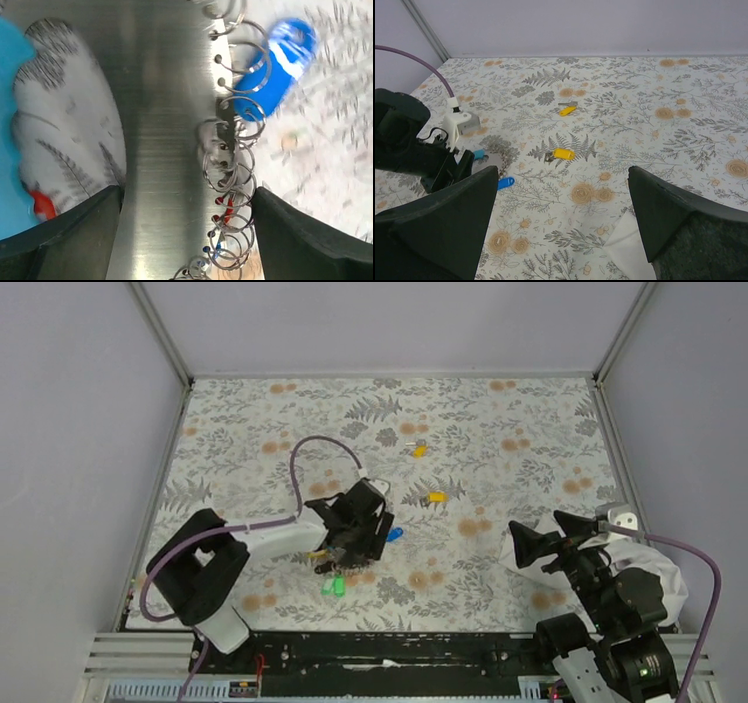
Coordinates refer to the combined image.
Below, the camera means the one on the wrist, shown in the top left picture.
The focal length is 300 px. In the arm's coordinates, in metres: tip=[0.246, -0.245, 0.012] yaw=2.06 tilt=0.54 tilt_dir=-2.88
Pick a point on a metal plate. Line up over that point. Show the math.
Metal plate: at (167, 119)
Spot straight below the gripper: (184, 189)
Offset right in the picture ≈ -0.007 m
Offset up in the picture ≈ 0.036 m
Picture right, in the arm's axes = (cos(yaw), sin(yaw)) = (cos(2.06), sin(2.06)) = (-0.470, 0.883)
Picture up, in the arm's axes = (-sin(yaw), cos(yaw)) = (-0.883, -0.470)
Move = offset right * picture right + offset up * picture up = -0.007 * (-0.470, 0.883) + 0.036 * (-0.883, -0.470) = (-0.028, -0.023) m
New position = tip + move = (0.246, -0.245) + (-0.028, -0.023) = (0.218, -0.268) m
Distance to move = sqrt((-0.028)^2 + (-0.023)^2) = 0.036 m
Lined up to begin with (within 0.02 m)? 0.036 >= 0.02, so no
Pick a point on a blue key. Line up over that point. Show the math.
Blue key: at (279, 62)
Spot straight below the gripper: (184, 189)
Offset right in the picture ≈ 0.043 m
Offset up in the picture ≈ 0.061 m
Picture right, in the arm's axes = (cos(yaw), sin(yaw)) = (cos(2.06), sin(2.06)) = (-0.470, 0.883)
Picture up, in the arm's axes = (-sin(yaw), cos(yaw)) = (-0.883, -0.470)
Move = offset right * picture right + offset up * picture up = 0.043 * (-0.470, 0.883) + 0.061 * (-0.883, -0.470) = (-0.074, 0.009) m
New position = tip + move = (0.246, -0.245) + (-0.074, 0.009) = (0.172, -0.236) m
Distance to move = sqrt((-0.074)^2 + 0.009^2) = 0.075 m
Lined up to begin with (within 0.02 m)? 0.075 >= 0.02, so no
